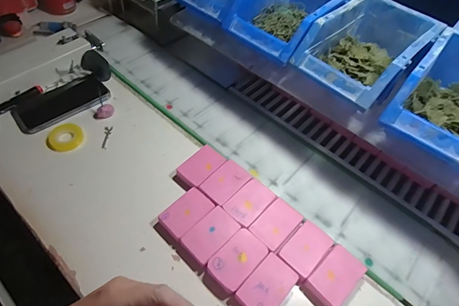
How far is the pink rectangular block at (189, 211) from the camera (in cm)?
41.8
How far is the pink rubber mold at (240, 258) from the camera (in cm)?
38.3
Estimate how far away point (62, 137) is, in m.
0.483
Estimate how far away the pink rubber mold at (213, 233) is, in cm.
40.2
